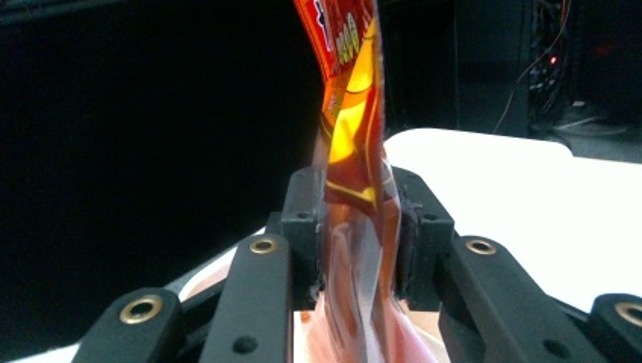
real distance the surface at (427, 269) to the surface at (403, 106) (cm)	142.2
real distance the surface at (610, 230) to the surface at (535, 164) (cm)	11.6
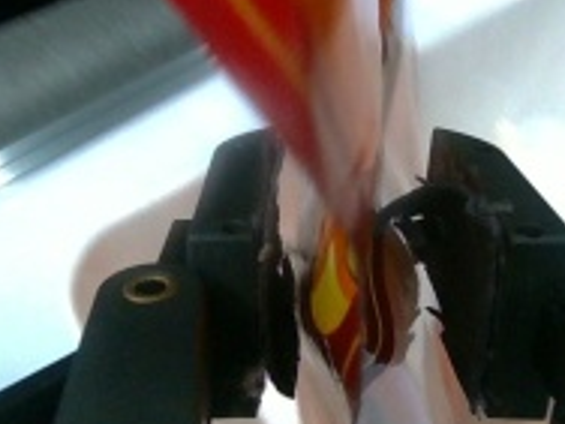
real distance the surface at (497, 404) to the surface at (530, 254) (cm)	2.1
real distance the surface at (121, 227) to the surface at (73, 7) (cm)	122.6
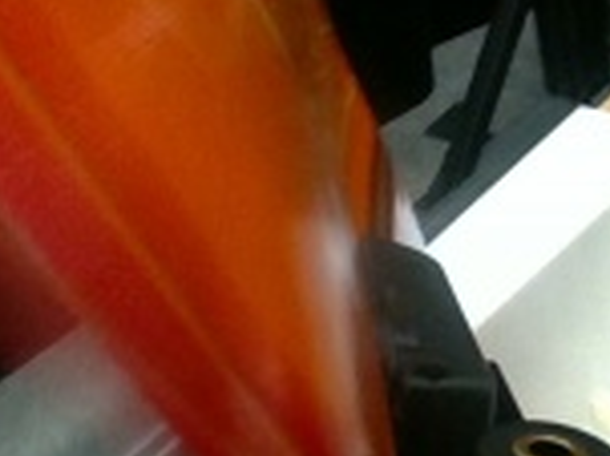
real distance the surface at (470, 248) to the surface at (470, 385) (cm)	34.8
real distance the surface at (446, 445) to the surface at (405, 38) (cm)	131.3
